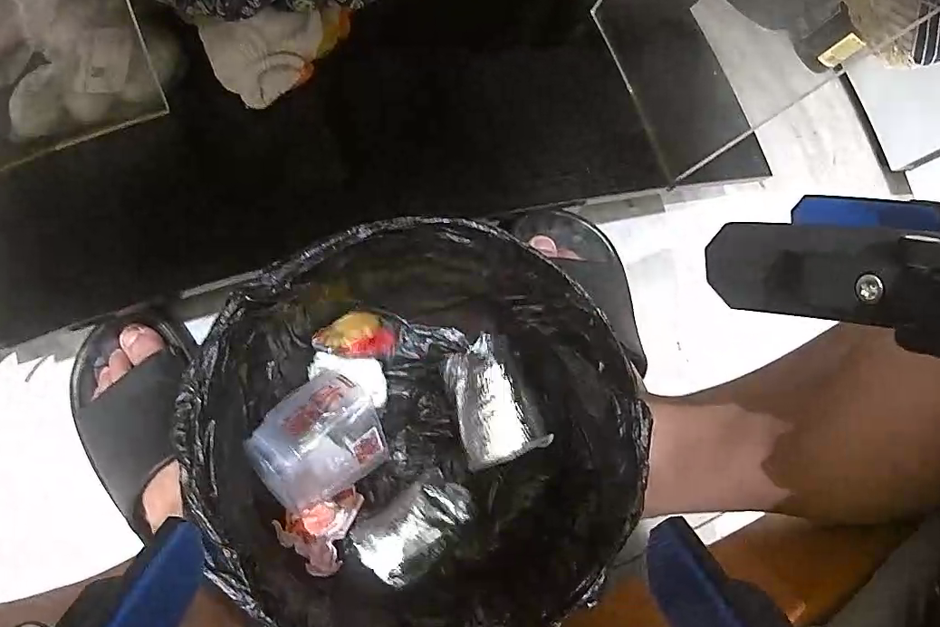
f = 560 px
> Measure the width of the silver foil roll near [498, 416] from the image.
2.1 inches, roughly.
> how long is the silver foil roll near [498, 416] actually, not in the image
Approximately 3.2 inches.
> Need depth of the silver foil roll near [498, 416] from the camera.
It's about 15.1 inches away.
